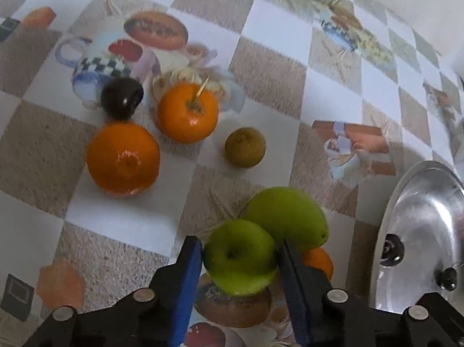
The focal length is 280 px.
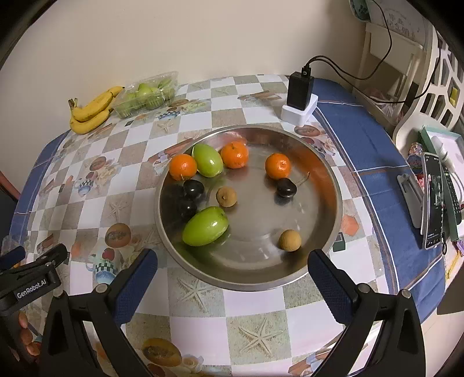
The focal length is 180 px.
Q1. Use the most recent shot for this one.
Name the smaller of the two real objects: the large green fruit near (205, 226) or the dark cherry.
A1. dark cherry

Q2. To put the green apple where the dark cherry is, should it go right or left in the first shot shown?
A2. left

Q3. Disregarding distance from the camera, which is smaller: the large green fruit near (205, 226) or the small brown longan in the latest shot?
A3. small brown longan

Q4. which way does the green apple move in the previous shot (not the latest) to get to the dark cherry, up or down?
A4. up

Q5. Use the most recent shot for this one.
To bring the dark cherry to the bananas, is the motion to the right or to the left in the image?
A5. left

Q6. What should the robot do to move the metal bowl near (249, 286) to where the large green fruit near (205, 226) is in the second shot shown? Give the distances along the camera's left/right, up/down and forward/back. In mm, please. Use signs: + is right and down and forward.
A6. (-46, -52, +38)

